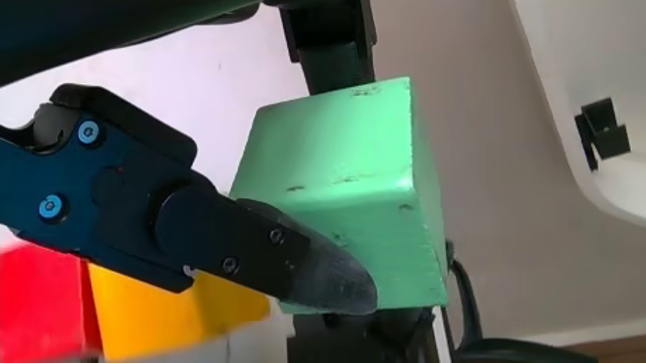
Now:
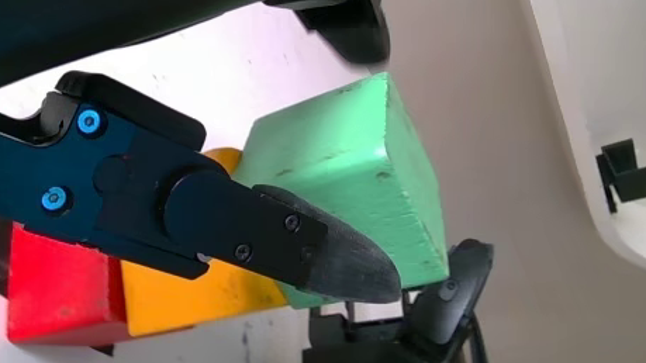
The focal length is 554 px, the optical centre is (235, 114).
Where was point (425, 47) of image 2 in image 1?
[402, 22]
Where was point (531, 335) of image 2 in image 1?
[523, 287]
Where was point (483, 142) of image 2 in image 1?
[465, 110]
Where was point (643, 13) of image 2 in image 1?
out of view
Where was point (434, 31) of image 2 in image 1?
[410, 6]
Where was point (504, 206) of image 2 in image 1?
[489, 168]
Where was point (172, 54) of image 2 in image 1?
[141, 70]
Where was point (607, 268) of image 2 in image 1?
[591, 220]
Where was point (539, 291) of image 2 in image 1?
[528, 246]
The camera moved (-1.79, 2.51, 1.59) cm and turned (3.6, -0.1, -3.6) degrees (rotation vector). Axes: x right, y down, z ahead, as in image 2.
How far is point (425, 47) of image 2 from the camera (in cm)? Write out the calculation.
Match in image 1: (402, 22)
Lens distortion: small
With the camera's turn undone = (402, 22) rotated by (-3.6, 0.1, 3.6) degrees = (406, 68)
Parallax in y = 68 - 47 = 21 px
Pixels from centre = 68 - 114 = -46 px
Depth = (focal length * move down - pixels from centre * move ahead) / parallax = (554 * 2.51 - (-46) * 1.59) / 21 = (1390.54 - (-73.14)) / 21 = 1463.68 / 21 = 69.7 cm
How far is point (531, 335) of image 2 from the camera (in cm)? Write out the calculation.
Match in image 1: (523, 287)
Lens distortion: small
With the camera's turn undone = (523, 287) rotated by (-3.6, 0.1, 3.6) degrees = (518, 345)
Parallax in x = 518 - 531 = -13 px
Pixels from centre = 518 - 235 = 283 px
Depth = (focal length * move right - pixels from centre * move ahead) / parallax = (554 * (-1.79) - 283 * 1.59) / (-13) = (-991.66 - 449.97) / (-13) = -1441.63 / (-13) = 110.9 cm
